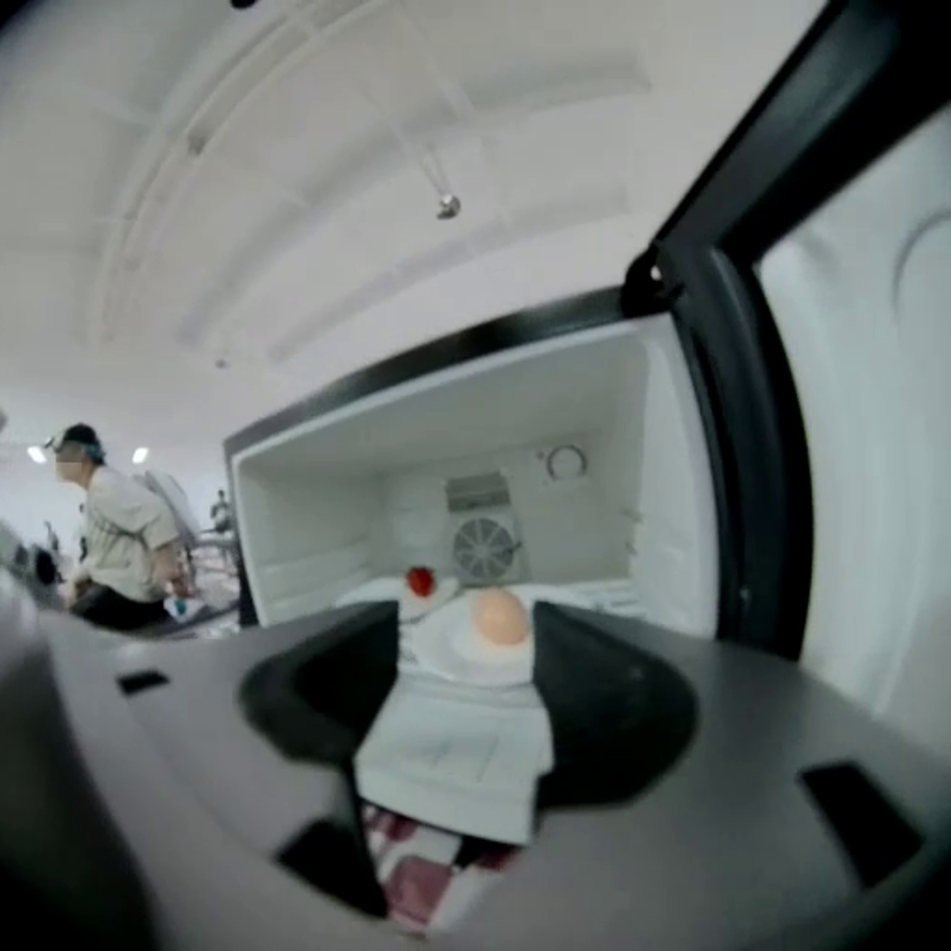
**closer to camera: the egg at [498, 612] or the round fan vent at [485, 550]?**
The egg

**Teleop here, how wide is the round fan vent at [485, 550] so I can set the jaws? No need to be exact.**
8cm

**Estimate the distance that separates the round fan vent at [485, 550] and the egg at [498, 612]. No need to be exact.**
14cm

